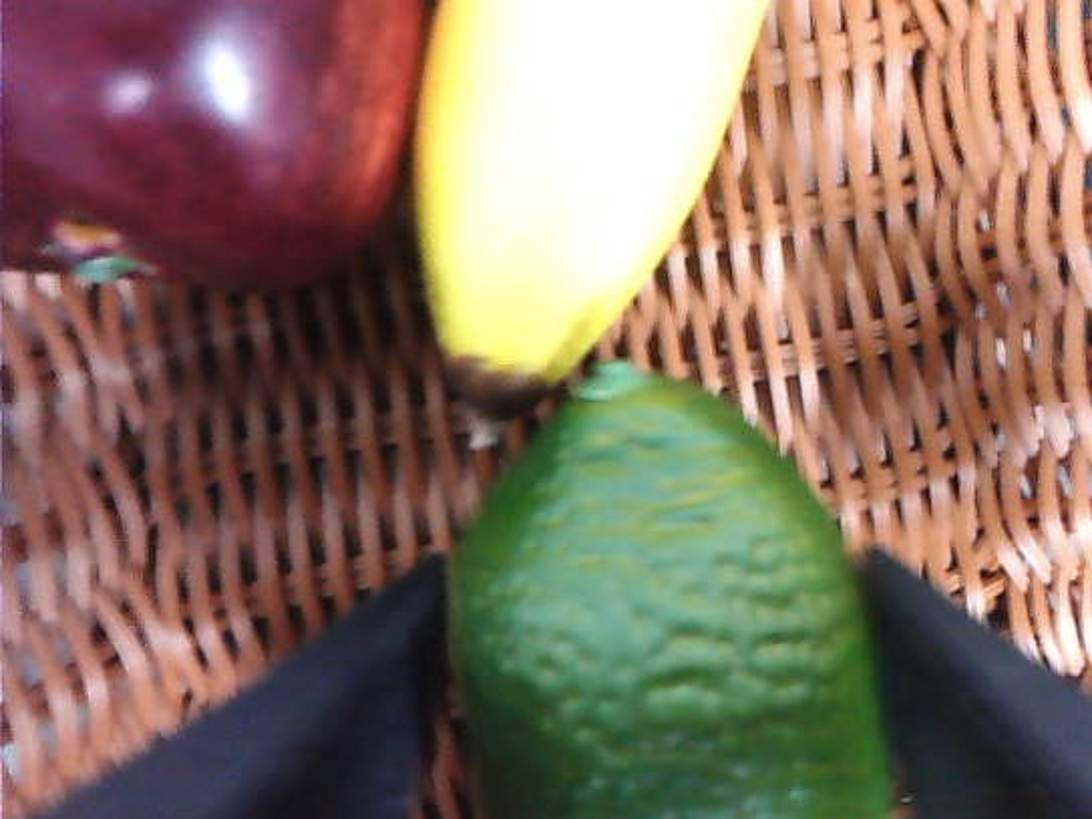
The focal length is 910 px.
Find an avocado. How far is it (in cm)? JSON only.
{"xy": [664, 618], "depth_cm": 8.9}
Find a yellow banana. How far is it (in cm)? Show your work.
Position in the image: (586, 95)
Edge pixels: (424, 76), (721, 148)
Size in pixels = sqrt((721 - 424)^2 + (148 - 76)^2) = 306 px
Real size: about 3.7 cm
Depth = focal length * real size / size in pixels = 910 * 3.7 / 306 = 11.0 cm
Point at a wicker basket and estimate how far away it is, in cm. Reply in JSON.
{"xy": [1006, 274], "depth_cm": 14.0}
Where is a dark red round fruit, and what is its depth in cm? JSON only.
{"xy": [204, 63], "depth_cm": 9.1}
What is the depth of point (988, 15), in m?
0.14
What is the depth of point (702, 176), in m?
0.12
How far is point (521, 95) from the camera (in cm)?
10.3
